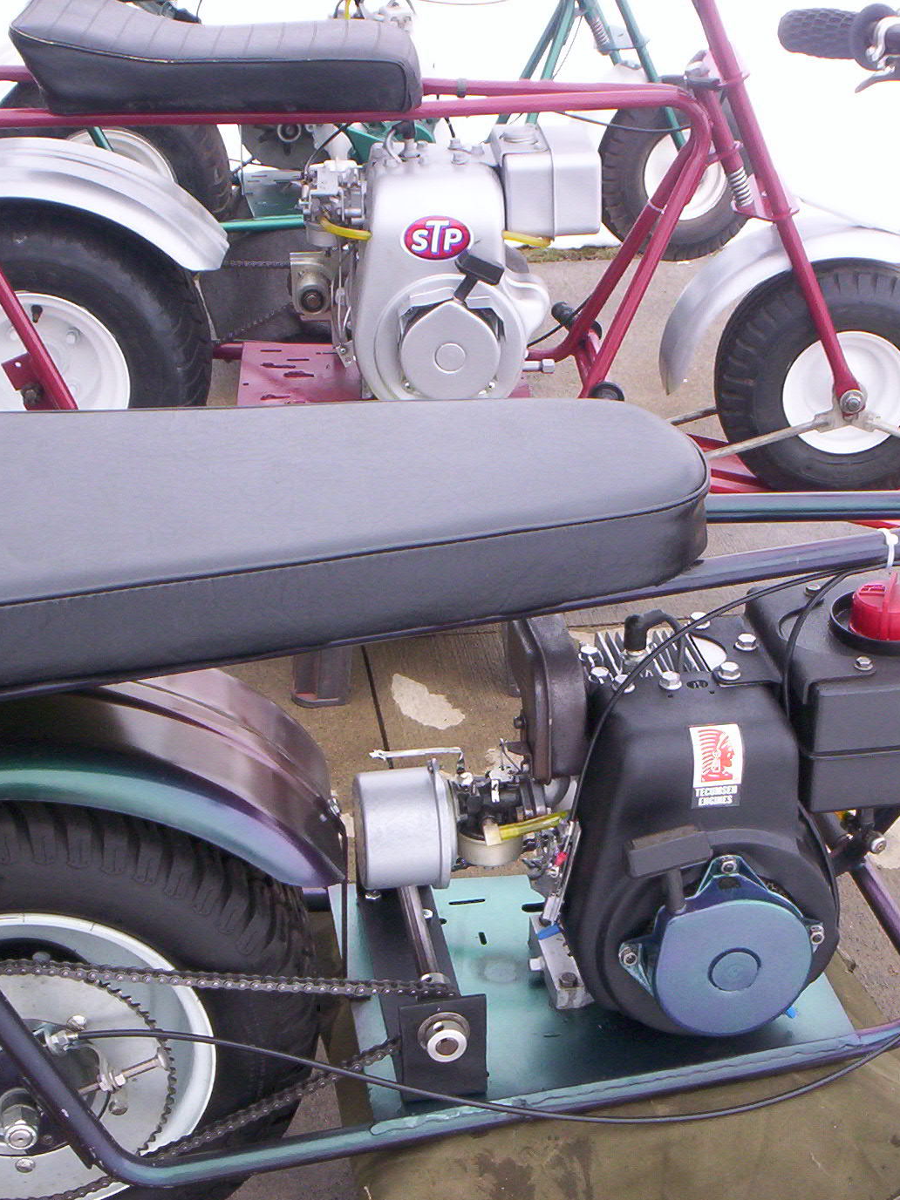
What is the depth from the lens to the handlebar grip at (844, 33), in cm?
144.0
